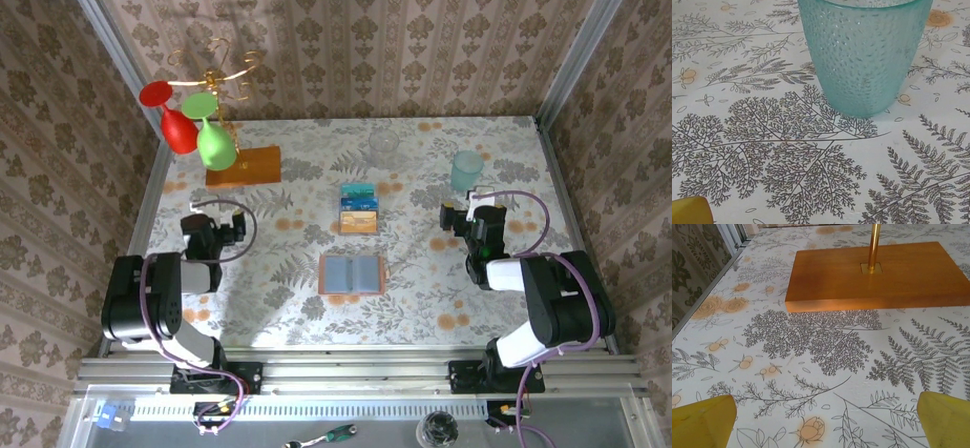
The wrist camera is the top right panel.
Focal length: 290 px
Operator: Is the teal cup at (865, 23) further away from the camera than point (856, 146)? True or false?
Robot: false
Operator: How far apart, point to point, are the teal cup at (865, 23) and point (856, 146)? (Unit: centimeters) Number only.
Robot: 9.1
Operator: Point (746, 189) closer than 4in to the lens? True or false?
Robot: false
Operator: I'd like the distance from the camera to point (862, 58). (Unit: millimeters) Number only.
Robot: 154
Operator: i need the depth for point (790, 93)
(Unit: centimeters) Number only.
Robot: 23.1
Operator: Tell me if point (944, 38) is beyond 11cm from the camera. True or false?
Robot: true
